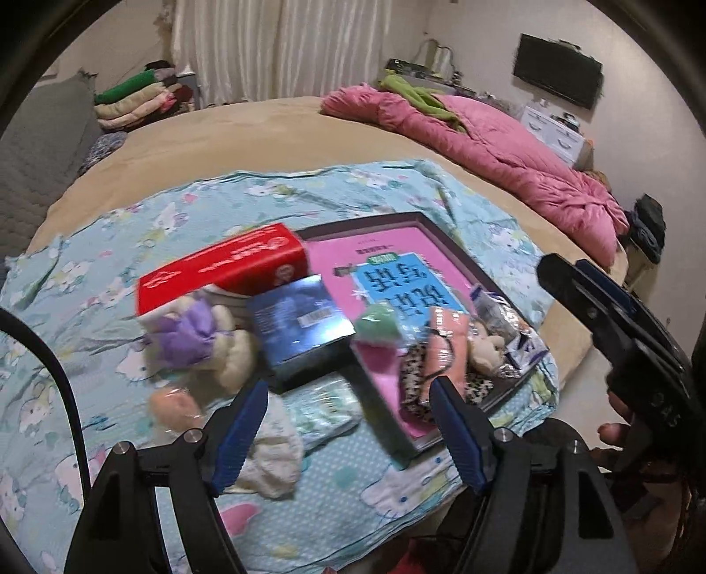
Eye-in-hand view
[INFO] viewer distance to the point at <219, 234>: 0.397 m.
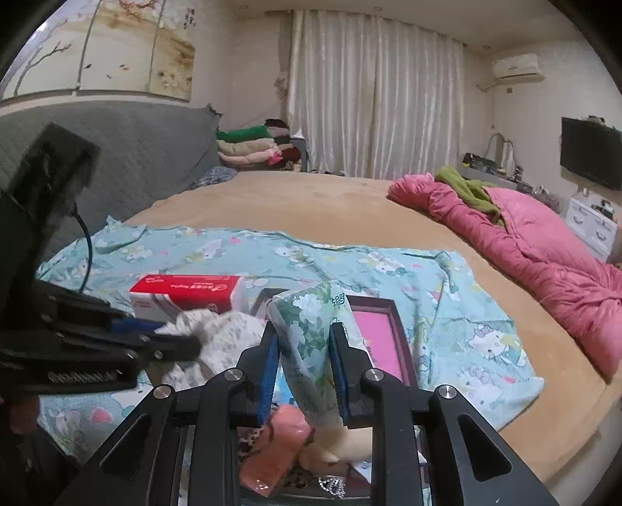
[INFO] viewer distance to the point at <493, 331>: 0.336 m.
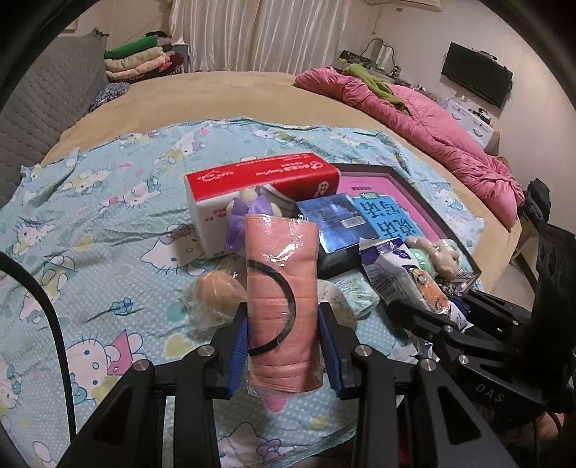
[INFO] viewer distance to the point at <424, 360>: 0.066 m.
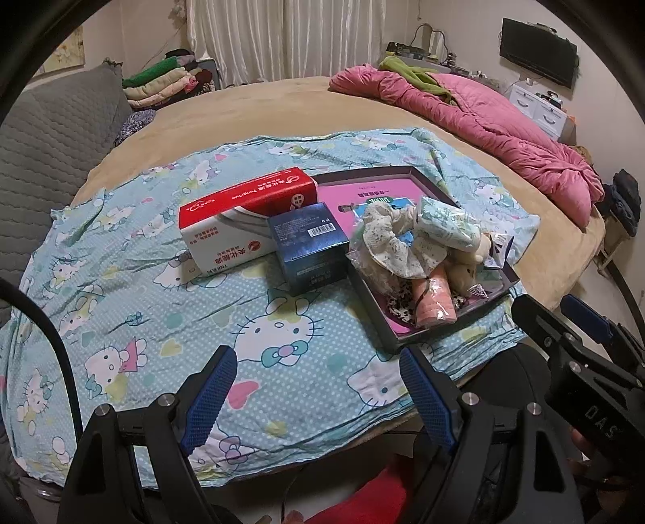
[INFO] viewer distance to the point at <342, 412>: 0.222 m.
